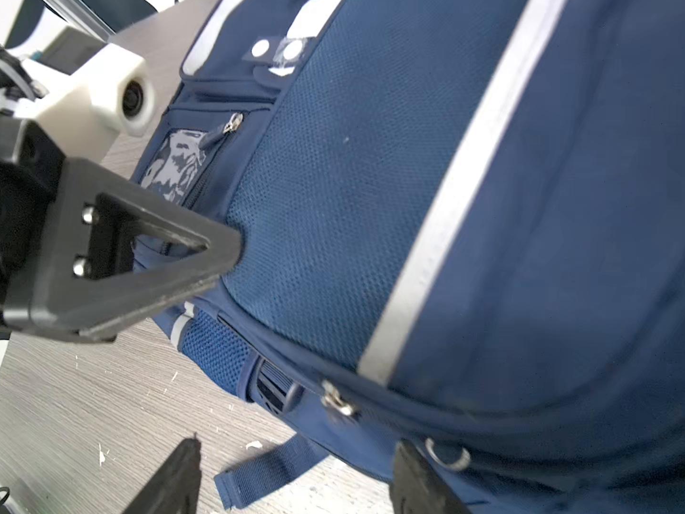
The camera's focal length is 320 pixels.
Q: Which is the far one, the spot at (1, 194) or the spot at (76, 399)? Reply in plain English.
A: Of the spot at (1, 194) and the spot at (76, 399), the one with the larger depth is the spot at (76, 399).
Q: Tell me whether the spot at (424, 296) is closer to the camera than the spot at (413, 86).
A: Yes.
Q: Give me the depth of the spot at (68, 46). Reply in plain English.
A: The camera sees the spot at (68, 46) at a depth of 15.1 cm.
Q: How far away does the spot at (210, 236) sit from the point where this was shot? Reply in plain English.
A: The spot at (210, 236) appears at a camera distance of 14.0 cm.
